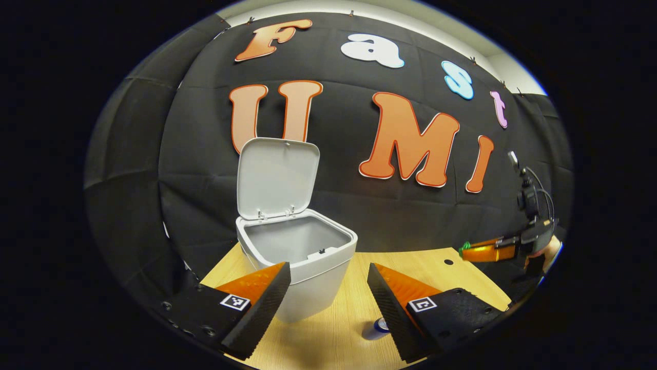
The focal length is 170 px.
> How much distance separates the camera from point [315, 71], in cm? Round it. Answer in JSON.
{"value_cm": 39}
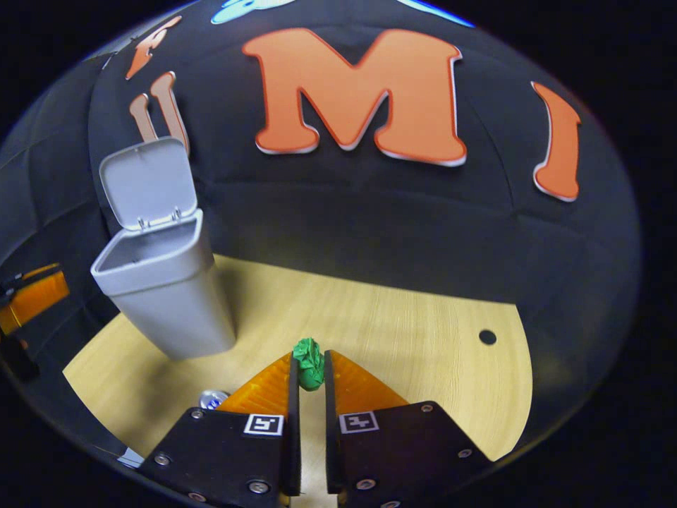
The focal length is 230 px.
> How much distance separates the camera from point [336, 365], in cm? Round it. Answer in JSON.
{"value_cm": 12}
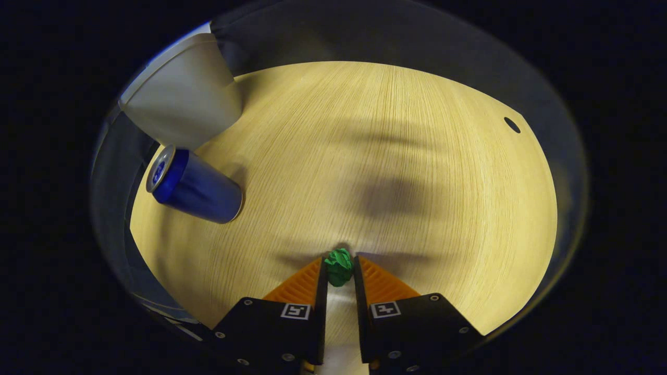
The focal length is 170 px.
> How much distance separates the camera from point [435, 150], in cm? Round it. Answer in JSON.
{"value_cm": 20}
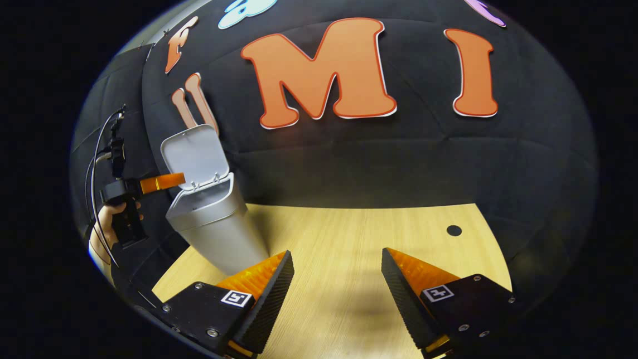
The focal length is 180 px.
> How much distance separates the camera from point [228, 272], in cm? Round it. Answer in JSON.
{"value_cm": 48}
